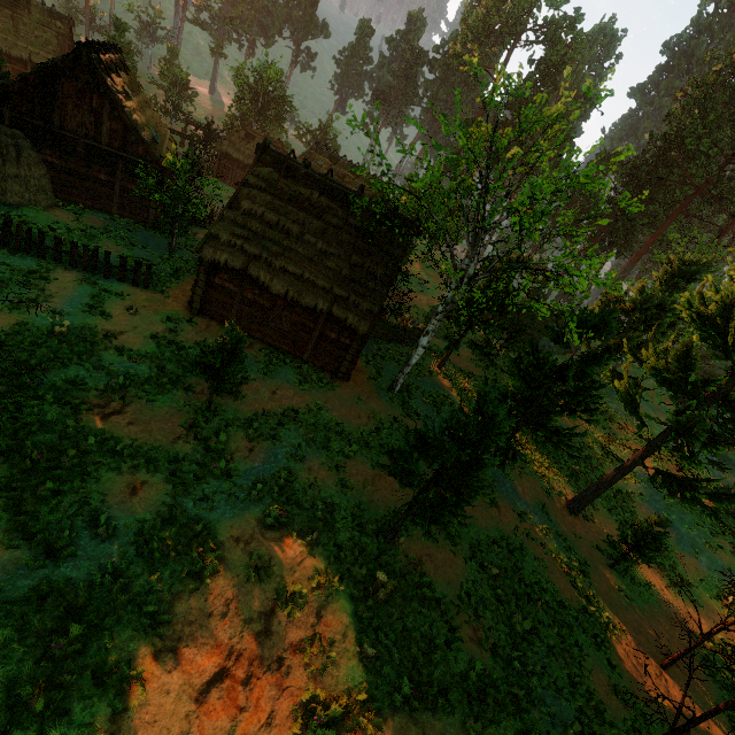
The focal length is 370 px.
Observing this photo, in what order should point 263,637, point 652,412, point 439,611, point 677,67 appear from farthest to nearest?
point 677,67 → point 652,412 → point 439,611 → point 263,637

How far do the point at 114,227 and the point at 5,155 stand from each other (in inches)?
205

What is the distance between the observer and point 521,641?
11.1m

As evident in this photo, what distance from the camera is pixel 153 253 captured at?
21.5m

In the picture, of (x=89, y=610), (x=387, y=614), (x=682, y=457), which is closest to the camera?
(x=89, y=610)

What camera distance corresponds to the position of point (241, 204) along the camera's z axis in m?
16.8

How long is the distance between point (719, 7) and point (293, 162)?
102551mm

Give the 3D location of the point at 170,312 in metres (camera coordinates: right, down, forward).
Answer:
(-9.15, -2.54, 17.08)

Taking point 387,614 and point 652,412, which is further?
point 652,412

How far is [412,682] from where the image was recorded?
8609 mm

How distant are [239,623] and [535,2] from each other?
2814 inches

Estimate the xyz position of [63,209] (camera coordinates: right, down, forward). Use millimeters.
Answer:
(-16557, -8607, 20031)

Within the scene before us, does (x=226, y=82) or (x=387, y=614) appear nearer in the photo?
(x=387, y=614)

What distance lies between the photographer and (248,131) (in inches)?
1591

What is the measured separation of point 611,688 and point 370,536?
8677 mm

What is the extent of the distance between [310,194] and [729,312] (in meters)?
18.2

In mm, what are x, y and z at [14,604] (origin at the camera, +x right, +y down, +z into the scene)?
(-6310, 4237, 6566)

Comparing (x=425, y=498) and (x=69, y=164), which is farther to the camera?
(x=69, y=164)

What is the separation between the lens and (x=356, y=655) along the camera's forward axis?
342 inches

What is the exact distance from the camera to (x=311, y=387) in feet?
55.9

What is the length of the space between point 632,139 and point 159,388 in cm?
10486

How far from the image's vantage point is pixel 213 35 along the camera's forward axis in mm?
67062

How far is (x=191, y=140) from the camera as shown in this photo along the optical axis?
36875 millimetres
